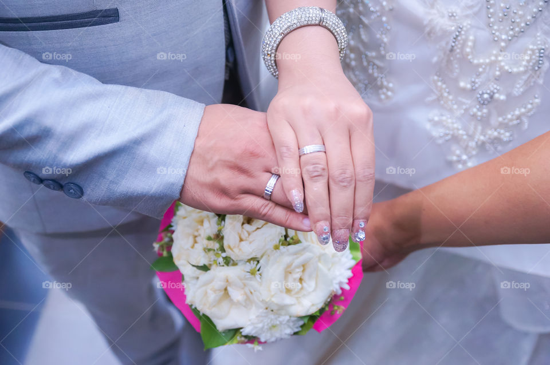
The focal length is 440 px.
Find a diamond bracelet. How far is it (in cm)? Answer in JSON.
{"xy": [298, 22], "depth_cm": 40.3}
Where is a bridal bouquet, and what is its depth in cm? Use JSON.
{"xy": [252, 276], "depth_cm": 35.3}
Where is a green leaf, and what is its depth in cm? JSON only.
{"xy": [215, 334], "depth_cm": 37.1}
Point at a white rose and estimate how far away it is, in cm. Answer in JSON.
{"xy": [226, 296], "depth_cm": 36.3}
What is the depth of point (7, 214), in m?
0.453
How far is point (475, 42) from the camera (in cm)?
44.1
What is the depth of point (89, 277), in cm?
43.2
